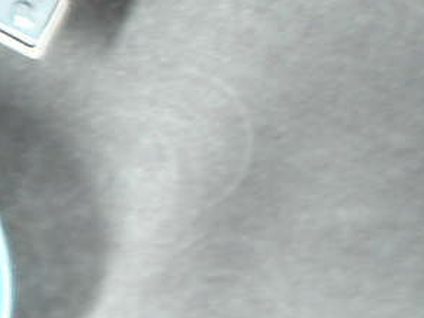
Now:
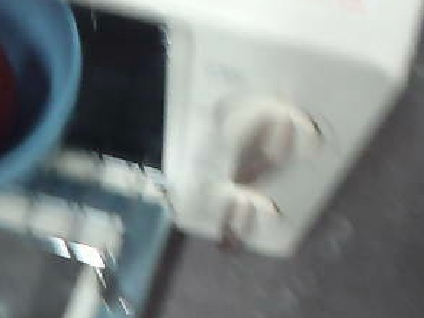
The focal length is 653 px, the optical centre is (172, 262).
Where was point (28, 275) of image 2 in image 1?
out of view
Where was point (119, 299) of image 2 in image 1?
out of view
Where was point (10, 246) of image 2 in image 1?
out of view
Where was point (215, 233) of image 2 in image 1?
out of view
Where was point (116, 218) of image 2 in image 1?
out of view
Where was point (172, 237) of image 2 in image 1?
out of view
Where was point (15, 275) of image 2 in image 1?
out of view
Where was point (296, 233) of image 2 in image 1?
out of view
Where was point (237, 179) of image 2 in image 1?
out of view
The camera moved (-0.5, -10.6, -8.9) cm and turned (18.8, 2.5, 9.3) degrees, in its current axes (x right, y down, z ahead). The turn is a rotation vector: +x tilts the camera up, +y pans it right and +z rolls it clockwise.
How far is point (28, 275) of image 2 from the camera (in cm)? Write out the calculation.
Same point in image 1: out of view, so can't triangulate
Estimated depth ~ 37.2 cm
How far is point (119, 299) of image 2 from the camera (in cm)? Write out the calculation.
Same point in image 1: out of view, so can't triangulate
Estimated depth ~ 32.7 cm
